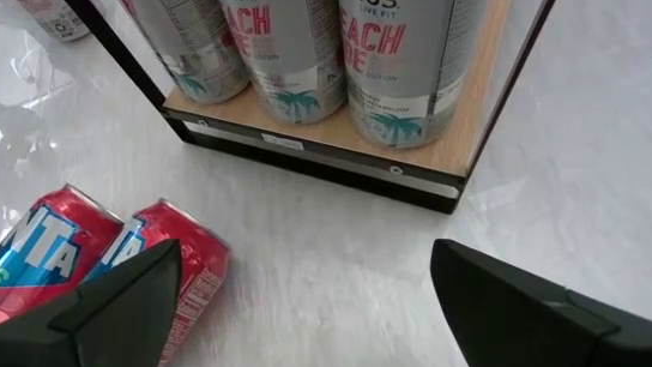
How far is the red can at pixel x=44, y=257 from my fingertips?
It's 6.9 inches.
How far away from the fingertips is the blue-and-silver canned beverage at pixel x=412, y=19?
The fingertips are 3.5 inches from the blue-and-silver canned beverage at pixel x=412, y=19.
Find the depth of the shelf board at pixel x=445, y=157.
That's 8.1 inches.
Lateral offset, tool tip to the shelf board at pixel x=445, y=157?
That's 3.1 inches right.
